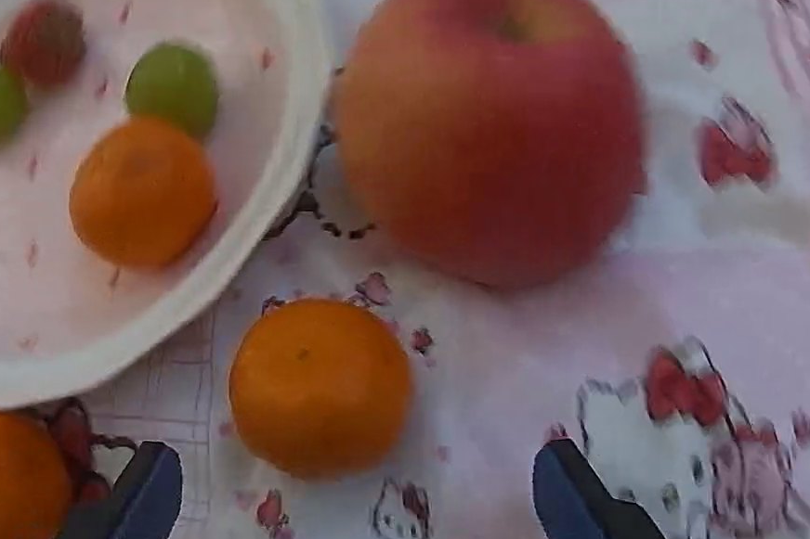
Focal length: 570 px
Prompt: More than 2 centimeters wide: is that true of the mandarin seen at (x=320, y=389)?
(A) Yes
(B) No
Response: (A) Yes

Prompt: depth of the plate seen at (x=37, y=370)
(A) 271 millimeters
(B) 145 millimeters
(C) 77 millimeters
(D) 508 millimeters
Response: (B) 145 millimeters

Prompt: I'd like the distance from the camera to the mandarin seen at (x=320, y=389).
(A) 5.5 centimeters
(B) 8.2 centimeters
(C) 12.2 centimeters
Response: (C) 12.2 centimeters

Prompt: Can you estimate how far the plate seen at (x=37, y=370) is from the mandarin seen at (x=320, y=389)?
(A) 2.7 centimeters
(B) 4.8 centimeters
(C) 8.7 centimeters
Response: (C) 8.7 centimeters

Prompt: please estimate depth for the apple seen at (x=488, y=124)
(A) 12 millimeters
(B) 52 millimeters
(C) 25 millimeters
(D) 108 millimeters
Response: (D) 108 millimeters

